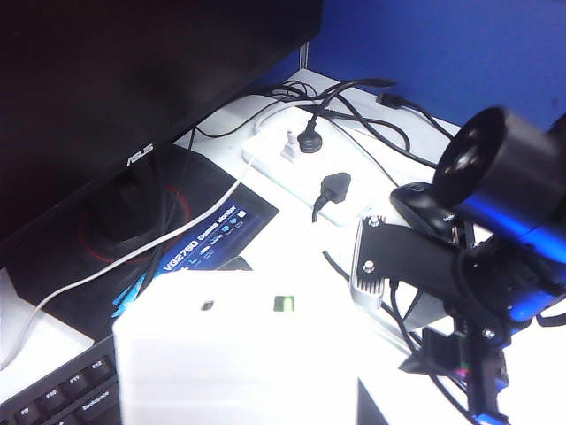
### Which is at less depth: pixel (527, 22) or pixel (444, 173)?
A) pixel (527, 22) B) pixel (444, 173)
B) pixel (444, 173)

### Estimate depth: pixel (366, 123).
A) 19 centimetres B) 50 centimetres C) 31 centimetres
B) 50 centimetres

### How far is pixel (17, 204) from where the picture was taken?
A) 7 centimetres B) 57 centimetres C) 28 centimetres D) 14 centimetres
C) 28 centimetres

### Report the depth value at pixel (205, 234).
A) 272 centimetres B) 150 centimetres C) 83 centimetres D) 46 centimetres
D) 46 centimetres

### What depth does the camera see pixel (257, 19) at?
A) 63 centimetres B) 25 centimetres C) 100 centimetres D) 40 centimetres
D) 40 centimetres

